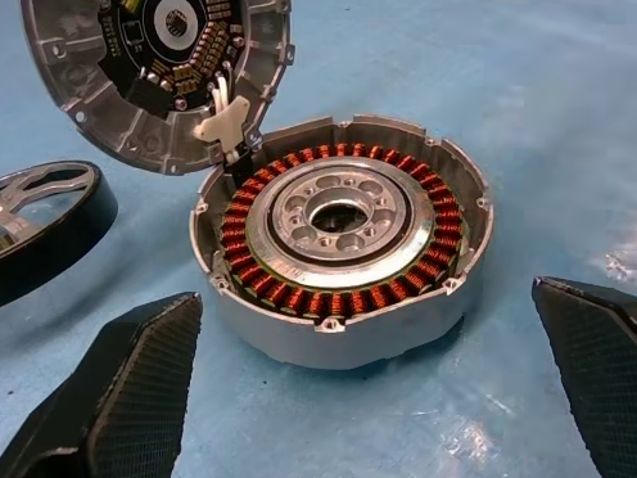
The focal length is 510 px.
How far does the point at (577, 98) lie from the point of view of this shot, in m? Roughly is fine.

Approximately 0.25 m.

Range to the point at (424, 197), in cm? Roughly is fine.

17 cm or so.

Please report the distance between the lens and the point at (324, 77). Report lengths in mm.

Roughly 272 mm from the viewpoint.

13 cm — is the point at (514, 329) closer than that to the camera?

No.

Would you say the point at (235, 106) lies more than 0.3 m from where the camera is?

No.

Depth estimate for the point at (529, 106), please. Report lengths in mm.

Depth: 245 mm.

